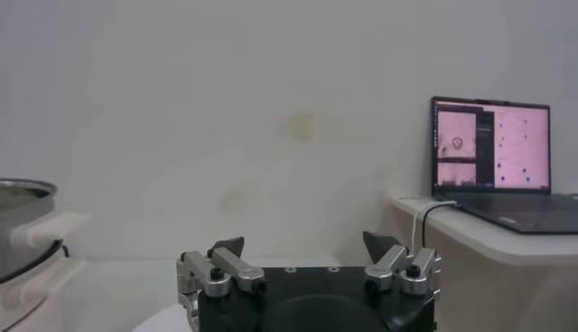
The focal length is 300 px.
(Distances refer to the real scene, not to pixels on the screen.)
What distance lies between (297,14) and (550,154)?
80.4cm

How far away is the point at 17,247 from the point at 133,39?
49.5 centimetres

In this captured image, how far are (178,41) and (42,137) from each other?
1.174ft

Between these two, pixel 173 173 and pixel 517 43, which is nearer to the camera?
pixel 173 173

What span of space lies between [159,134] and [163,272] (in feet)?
0.971

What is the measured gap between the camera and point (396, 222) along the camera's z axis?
78.4cm

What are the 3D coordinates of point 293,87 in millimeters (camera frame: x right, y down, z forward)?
(6, -198, 696)

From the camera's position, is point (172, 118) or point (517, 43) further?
point (517, 43)

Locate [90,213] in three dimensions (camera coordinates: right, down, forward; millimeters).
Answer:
(-441, 92, 648)

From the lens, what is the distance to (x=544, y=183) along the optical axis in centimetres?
79.9

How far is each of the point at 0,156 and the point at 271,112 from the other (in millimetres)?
584

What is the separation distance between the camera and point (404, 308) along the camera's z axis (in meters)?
0.138

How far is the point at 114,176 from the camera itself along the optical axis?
65.0 centimetres

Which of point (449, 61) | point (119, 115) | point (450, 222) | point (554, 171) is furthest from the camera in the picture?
point (554, 171)

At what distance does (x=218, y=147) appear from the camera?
26.76 inches

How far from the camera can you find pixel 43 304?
0.361 metres

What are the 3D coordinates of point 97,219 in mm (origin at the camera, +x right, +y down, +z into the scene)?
(-427, 106, 651)

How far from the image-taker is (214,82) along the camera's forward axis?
0.664 m

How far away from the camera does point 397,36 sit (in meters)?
0.731

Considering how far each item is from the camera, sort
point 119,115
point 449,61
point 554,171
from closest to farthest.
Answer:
point 119,115
point 449,61
point 554,171

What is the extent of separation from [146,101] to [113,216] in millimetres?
266

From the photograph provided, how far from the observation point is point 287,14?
0.678m

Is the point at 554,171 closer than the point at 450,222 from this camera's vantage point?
No
